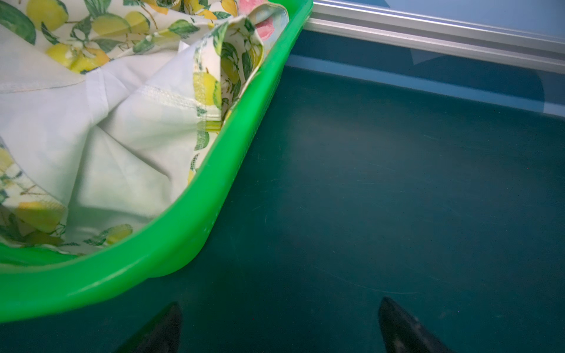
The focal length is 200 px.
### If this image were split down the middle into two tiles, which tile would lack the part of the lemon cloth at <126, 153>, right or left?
Right.

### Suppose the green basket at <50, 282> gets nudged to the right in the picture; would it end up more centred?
Yes.

